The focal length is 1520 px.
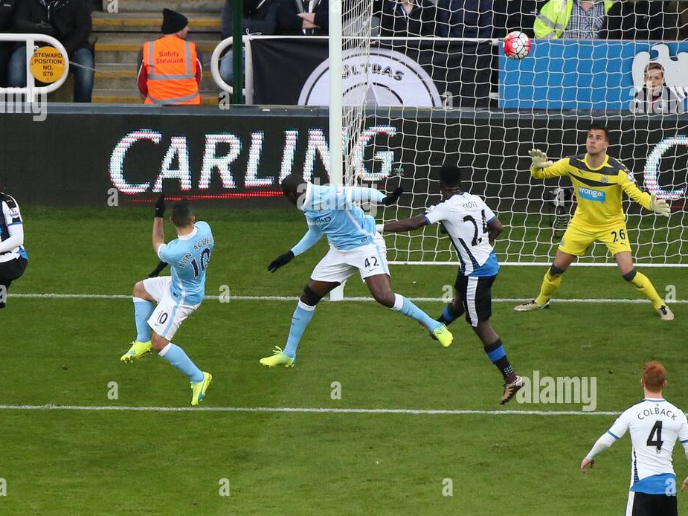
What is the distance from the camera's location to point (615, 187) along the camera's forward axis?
51.2 ft

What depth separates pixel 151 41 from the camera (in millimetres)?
21626

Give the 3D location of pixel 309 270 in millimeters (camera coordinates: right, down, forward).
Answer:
(-416, 146, 18066)

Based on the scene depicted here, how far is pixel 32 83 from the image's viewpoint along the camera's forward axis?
67.8 feet

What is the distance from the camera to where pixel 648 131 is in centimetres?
1970

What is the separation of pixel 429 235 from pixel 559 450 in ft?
23.1

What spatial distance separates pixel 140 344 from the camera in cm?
1416

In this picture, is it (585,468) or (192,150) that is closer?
(585,468)

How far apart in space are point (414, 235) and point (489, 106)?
2296mm

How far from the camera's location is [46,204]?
2005 centimetres

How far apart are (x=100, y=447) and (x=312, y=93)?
918 cm

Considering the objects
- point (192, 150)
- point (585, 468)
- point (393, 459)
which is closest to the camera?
point (585, 468)

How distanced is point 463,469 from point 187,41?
1072cm

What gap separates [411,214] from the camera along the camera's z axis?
64.3ft

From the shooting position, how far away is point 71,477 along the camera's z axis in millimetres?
11786

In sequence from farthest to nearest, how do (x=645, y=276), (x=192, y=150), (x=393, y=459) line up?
(x=192, y=150)
(x=645, y=276)
(x=393, y=459)

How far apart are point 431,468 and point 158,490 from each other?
216cm

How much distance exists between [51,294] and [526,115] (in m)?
6.74

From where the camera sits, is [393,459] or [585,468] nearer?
[585,468]

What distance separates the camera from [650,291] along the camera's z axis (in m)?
15.9

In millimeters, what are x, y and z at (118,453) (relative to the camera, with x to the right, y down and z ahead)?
(-1832, 1587, 12348)

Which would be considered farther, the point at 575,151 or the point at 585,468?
the point at 575,151

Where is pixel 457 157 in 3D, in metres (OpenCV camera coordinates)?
(1.50, -1.33, 19.96)
